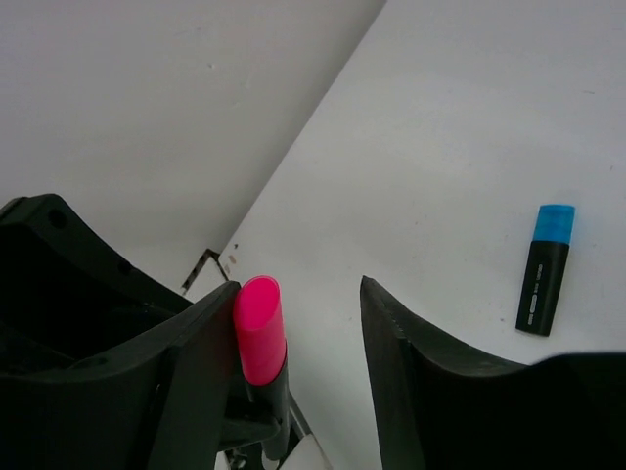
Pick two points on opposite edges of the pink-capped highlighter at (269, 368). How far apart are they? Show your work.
Actual span: about 1.6 cm
Endpoints: (244, 372), (285, 367)
Span in pixels = sqrt((285 - 244)^2 + (372 - 367)^2) = 41 px
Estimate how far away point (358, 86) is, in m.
0.59
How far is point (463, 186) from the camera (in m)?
0.39
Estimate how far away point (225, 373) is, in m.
0.12
